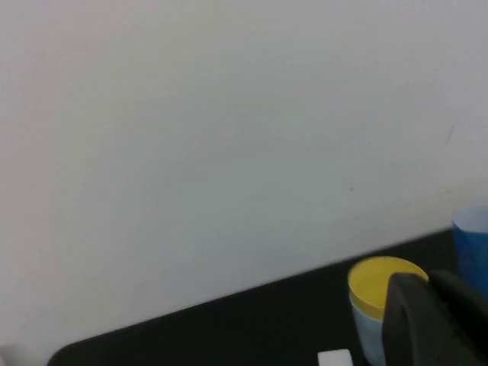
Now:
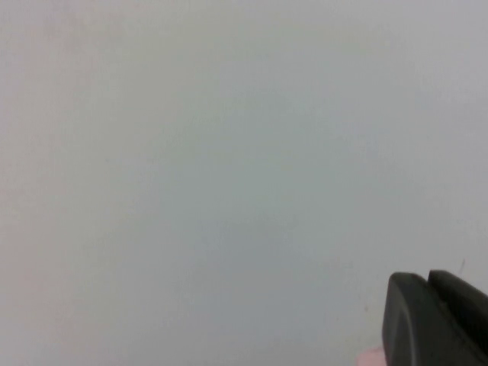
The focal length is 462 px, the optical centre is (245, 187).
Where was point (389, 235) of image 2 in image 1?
[377, 115]
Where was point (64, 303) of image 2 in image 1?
[38, 224]
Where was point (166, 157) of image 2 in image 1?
[119, 52]
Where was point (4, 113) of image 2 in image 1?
out of view
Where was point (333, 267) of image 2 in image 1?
[319, 156]
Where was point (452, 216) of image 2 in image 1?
[444, 87]
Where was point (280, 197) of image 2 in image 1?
[256, 87]
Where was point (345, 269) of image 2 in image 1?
[332, 157]
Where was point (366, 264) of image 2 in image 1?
[353, 149]
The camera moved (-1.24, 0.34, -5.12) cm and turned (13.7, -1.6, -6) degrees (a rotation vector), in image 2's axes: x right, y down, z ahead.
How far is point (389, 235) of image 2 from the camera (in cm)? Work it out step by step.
Same point in image 1: (377, 115)
Lens distortion: small
With the camera's turn undone = (377, 115) rotated by (-13.7, 1.6, 6) degrees = (391, 241)
Shift in y = 241 - 235 = 6 px, too small to triangulate
Depth ~ 64.4 cm
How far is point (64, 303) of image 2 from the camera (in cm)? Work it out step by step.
Same point in image 1: (38, 224)
Lens distortion: small
With the camera's turn undone = (38, 224) rotated by (-13.7, 1.6, 6) degrees = (36, 316)
Shift in x = 36 - 64 = -28 px
Pixels from centre = 36 - 245 = -209 px
Depth = (focal length * move right - pixels from centre * move ahead) / shift = (462 * (-1.24) - (-209) * (-5.12)) / (-28) = (-572.88 - 1070.08) / (-28) = -1642.96 / (-28) = 58.7 cm
